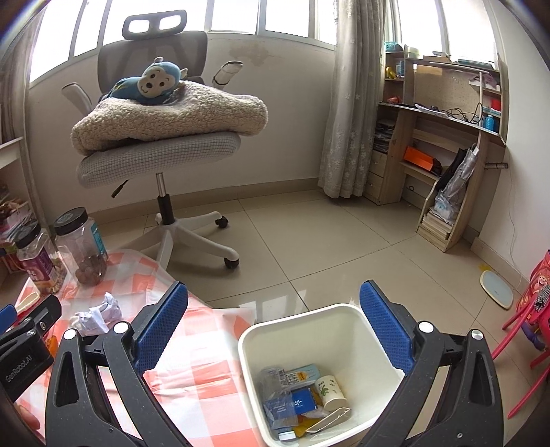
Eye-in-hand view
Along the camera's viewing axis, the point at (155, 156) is 40.6 cm out.
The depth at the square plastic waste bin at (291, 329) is 33.7 cm.
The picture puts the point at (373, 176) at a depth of 134.8 cm.
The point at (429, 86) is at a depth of 100.3 cm.
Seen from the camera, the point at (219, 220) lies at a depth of 104.0 cm.
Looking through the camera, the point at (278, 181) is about 142.5 cm away.
